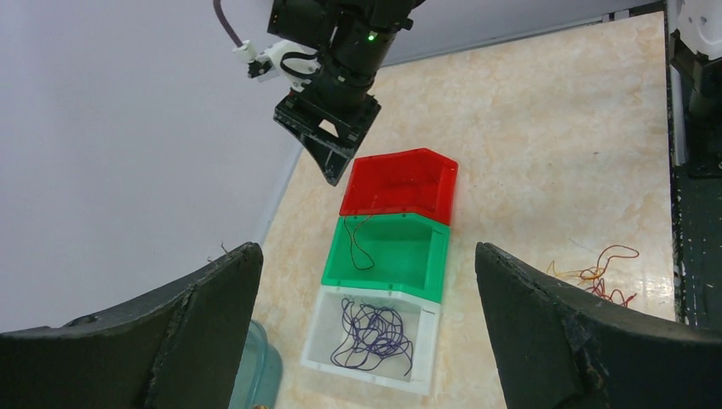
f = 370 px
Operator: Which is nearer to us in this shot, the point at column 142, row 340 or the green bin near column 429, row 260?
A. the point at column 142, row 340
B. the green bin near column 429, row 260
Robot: A
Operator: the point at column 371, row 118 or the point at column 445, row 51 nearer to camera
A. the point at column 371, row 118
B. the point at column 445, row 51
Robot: A
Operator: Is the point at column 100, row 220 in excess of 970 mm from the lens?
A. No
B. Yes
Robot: A
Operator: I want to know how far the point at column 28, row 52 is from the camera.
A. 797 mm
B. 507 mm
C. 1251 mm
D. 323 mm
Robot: B
